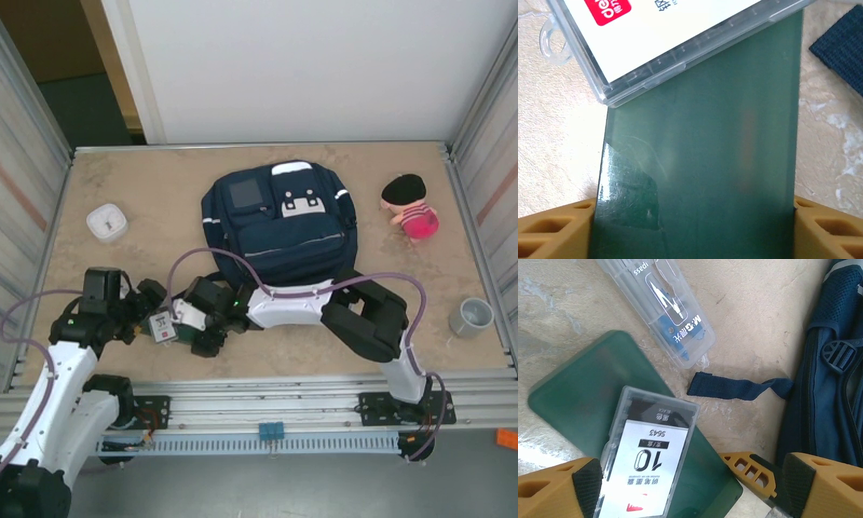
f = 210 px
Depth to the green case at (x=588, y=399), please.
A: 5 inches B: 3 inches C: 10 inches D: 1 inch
A
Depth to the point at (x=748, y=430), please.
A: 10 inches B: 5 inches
A
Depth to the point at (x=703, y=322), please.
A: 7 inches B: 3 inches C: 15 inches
A
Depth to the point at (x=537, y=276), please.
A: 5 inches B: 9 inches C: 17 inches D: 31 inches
A
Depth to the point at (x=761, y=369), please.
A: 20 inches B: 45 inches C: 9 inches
C
